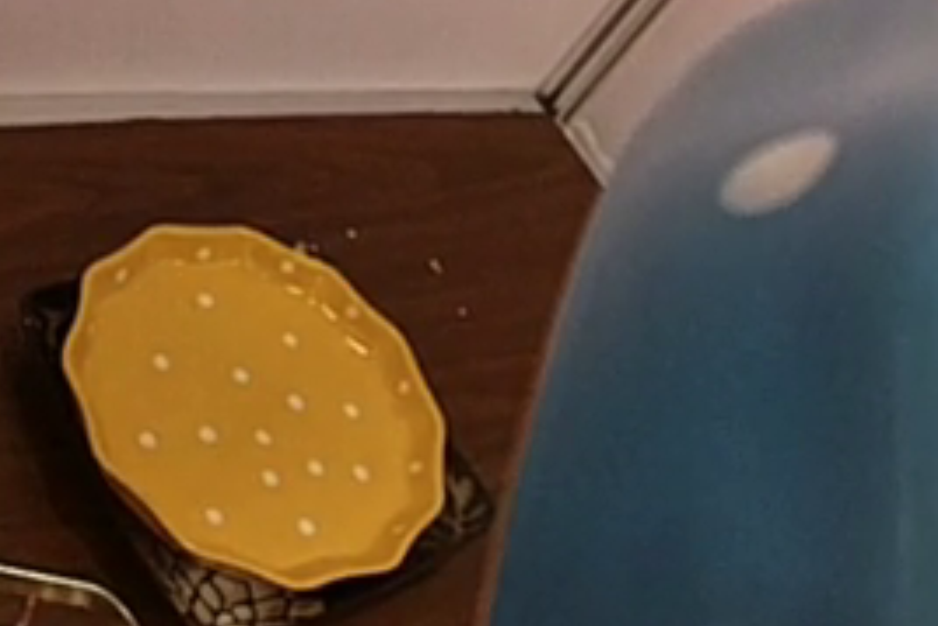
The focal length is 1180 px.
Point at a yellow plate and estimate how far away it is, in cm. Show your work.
Location: (260, 407)
Edge pixels: (98, 260), (407, 550)
Span in pixels = √((407 - 98)² + (550 - 260)²) = 424 px
Actual span ≈ 19.5 cm
Distance from the camera = focal length × actual span / span in pixels = 1180 × 19.5 / 424 = 54.3 cm
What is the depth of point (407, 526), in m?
0.532
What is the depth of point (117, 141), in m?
0.625
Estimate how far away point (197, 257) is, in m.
0.560
